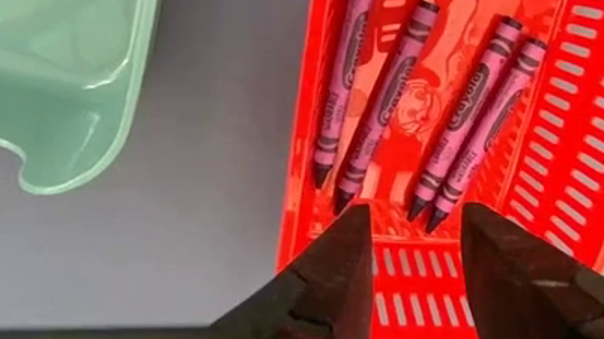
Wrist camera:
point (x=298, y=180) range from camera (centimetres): 13.9
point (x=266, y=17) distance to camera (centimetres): 17.5
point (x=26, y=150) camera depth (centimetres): 14.9
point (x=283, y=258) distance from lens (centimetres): 15.0
